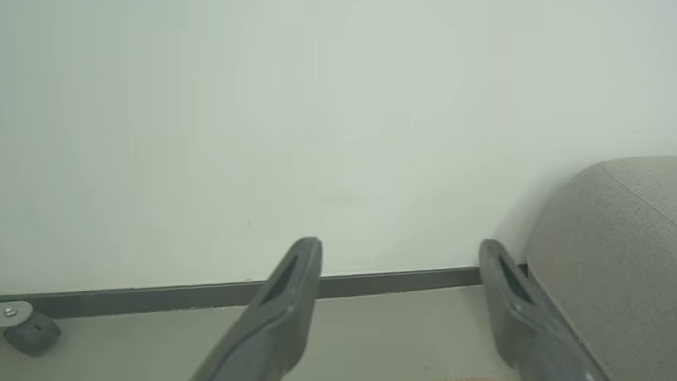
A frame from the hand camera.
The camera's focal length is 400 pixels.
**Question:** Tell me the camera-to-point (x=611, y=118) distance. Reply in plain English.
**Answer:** It's about 58.4 cm away.

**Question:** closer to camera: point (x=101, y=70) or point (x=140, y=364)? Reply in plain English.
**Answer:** Point (x=101, y=70), I think.

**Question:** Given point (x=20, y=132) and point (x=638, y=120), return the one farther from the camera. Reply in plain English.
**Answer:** The more distant is point (x=638, y=120).

